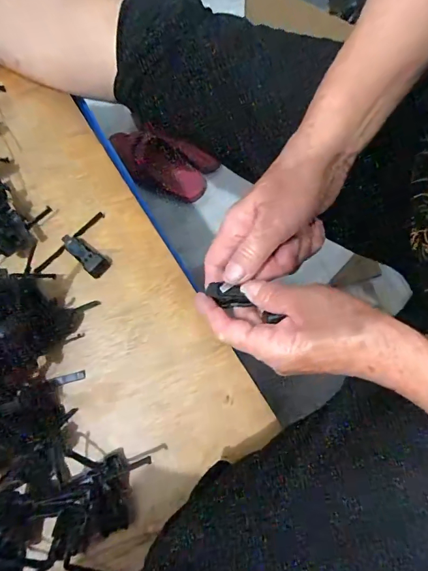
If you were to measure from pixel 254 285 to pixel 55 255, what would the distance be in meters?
0.20

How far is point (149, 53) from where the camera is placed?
0.38 m

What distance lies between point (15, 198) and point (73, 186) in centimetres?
5.7

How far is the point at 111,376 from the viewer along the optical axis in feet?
1.07

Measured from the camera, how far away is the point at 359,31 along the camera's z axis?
0.835ft

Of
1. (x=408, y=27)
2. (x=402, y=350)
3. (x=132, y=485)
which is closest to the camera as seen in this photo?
(x=402, y=350)

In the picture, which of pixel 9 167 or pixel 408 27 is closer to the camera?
pixel 408 27

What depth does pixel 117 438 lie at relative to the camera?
312 millimetres

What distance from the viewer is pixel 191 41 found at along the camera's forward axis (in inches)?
14.57

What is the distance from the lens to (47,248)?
1.191ft

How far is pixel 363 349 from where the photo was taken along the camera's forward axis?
8.74 inches

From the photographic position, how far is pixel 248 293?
0.896ft

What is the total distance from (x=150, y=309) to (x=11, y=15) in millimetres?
361

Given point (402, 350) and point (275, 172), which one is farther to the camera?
point (275, 172)

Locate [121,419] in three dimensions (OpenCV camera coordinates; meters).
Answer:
(-0.080, 0.115, 0.317)

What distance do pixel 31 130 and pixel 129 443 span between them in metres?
0.34

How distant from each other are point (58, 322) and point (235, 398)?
0.17 meters

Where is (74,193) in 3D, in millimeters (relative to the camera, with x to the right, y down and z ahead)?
(-145, -95, 380)

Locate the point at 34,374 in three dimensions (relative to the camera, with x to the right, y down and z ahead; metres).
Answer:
(-0.157, 0.078, 0.320)

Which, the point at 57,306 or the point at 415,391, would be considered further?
the point at 57,306

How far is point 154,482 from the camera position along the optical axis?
30.1 centimetres

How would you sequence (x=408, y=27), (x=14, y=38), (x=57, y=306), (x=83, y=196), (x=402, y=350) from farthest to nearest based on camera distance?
(x=14, y=38) > (x=83, y=196) > (x=57, y=306) > (x=408, y=27) > (x=402, y=350)

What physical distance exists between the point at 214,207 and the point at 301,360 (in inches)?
21.28
